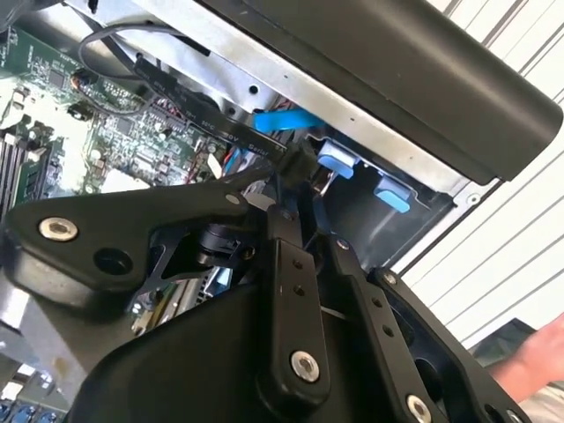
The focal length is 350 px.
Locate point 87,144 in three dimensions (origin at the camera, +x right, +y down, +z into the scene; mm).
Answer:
(-168, -57, 302)

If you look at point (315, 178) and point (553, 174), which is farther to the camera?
point (553, 174)

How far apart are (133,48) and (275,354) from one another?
0.277m

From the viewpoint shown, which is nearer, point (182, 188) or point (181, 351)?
point (181, 351)

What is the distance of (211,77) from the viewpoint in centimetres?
19.0

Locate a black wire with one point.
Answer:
(212,109)

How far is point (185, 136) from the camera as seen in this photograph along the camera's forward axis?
0.292 m

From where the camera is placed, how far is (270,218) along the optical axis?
0.115 m

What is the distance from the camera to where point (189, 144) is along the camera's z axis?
11.65 inches

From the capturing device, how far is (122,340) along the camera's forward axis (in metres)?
0.068

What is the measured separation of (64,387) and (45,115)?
0.298 metres

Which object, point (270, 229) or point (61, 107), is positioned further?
point (61, 107)

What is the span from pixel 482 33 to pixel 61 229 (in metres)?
0.296

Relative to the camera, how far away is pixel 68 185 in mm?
325

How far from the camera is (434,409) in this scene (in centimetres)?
6.9

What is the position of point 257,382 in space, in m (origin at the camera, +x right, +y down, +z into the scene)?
(-0.004, 0.033, 0.066)

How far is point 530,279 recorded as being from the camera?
374 millimetres

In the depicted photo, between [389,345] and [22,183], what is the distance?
34.1 cm
